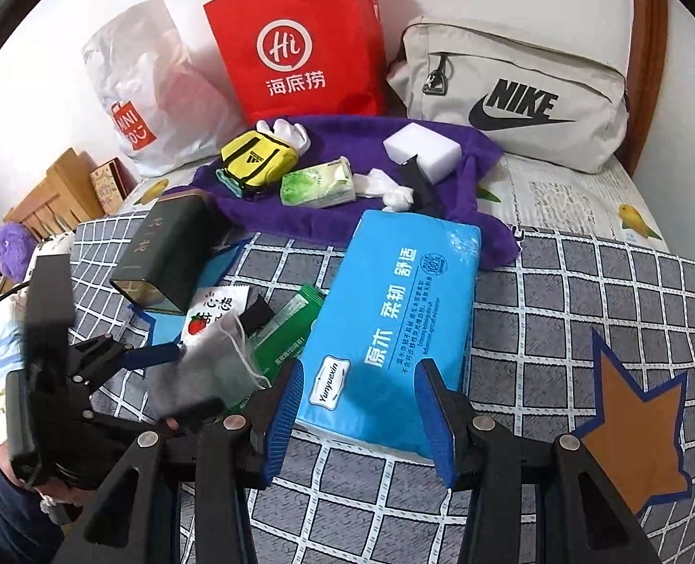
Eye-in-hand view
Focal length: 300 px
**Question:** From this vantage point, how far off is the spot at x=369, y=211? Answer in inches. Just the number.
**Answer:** 8.6

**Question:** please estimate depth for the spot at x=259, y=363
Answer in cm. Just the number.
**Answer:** 22.2

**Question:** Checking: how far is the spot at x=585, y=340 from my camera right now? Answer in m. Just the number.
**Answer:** 0.179

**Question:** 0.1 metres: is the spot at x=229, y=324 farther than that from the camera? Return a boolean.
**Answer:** true

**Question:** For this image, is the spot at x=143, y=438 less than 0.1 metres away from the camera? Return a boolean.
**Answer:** true

